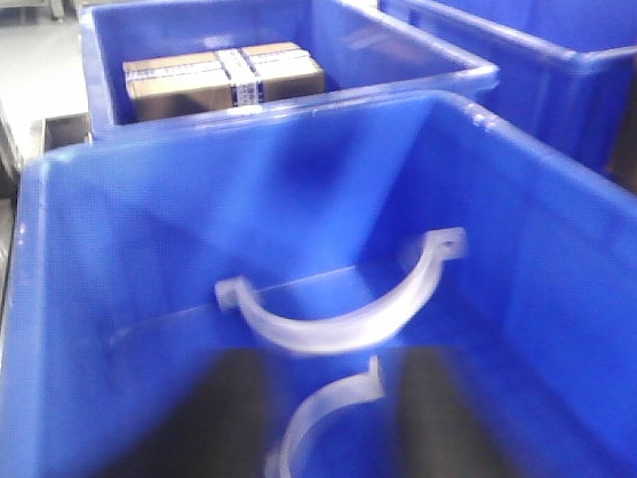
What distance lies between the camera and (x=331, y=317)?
49.3cm

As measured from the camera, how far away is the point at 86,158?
401 mm

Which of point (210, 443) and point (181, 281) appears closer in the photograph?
point (210, 443)

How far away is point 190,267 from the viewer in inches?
18.98

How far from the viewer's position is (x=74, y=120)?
0.79 m

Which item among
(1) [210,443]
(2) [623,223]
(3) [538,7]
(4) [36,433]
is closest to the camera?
(1) [210,443]

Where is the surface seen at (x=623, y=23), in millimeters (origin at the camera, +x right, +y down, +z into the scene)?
(472, -334, 869)

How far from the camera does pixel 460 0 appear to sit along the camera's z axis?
3.249 ft

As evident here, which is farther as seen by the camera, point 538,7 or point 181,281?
point 538,7

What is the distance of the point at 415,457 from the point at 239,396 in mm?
31

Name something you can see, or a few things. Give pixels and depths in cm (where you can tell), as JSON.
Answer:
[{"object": "cardboard box", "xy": [223, 79], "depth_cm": 74.2}, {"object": "blue bin", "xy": [72, 350]}]

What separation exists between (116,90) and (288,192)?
0.41 m

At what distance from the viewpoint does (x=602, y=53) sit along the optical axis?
580mm

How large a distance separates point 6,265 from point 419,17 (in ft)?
2.08

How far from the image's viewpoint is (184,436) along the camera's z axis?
83mm

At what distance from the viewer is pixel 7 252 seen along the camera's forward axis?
1.929 ft

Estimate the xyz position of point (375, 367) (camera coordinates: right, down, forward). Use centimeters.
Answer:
(4.1, 9.3, 41.2)

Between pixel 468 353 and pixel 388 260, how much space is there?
139 mm
